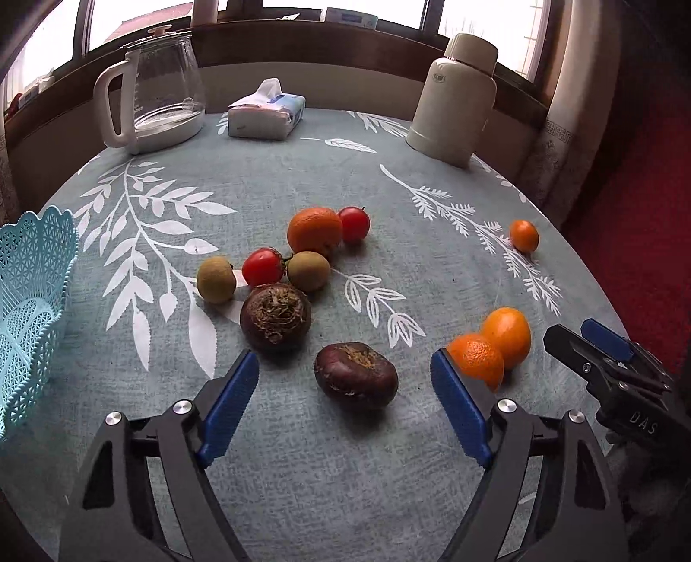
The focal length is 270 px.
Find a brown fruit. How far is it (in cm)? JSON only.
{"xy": [351, 373], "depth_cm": 11.1}
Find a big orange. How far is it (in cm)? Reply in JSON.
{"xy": [473, 354], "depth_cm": 12.6}
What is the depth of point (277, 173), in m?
0.263
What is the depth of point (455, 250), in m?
0.231
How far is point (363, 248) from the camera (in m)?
0.213
